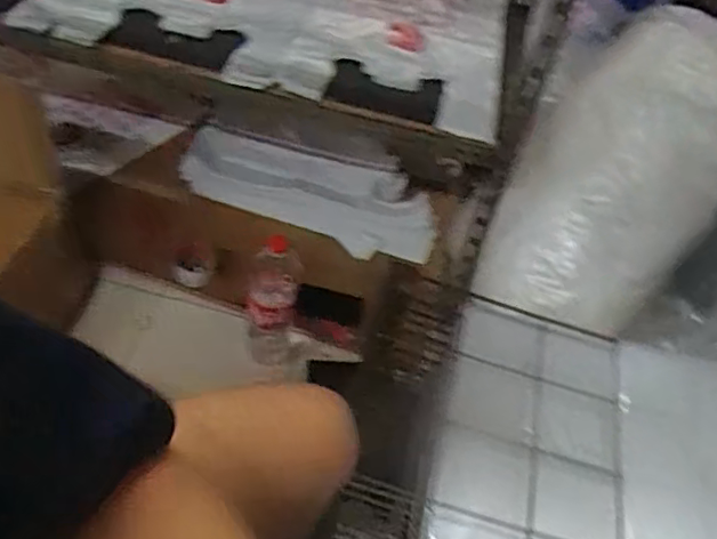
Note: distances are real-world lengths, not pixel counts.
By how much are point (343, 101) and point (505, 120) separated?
268mm

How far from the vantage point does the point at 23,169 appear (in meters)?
1.08

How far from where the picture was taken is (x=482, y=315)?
0.86 meters

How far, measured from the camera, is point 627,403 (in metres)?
0.83

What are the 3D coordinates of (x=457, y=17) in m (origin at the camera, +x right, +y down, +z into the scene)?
(0.179, -0.456, 1.181)

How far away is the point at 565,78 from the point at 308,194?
56.8 cm

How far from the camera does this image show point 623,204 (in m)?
1.15

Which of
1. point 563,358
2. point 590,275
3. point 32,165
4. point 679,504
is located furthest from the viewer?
point 590,275

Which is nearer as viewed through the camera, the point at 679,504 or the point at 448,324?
the point at 679,504

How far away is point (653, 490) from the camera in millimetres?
759

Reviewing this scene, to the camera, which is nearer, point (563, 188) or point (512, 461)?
point (512, 461)

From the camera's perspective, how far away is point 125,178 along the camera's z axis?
141.8cm

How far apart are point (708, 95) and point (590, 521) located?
76.3cm

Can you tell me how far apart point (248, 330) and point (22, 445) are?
0.88 m

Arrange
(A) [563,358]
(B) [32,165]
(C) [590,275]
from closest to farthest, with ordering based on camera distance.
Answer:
1. (A) [563,358]
2. (B) [32,165]
3. (C) [590,275]

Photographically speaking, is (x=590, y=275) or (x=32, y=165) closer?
(x=32, y=165)

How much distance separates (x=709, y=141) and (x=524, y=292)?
431mm

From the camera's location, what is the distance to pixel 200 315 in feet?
4.17

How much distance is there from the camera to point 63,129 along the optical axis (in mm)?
1514

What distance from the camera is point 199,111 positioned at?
1.39 metres

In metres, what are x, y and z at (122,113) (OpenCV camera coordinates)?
(-0.544, -0.359, 1.504)

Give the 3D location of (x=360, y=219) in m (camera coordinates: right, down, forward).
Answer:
(0.004, -0.108, 1.419)

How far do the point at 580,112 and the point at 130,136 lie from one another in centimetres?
99.8
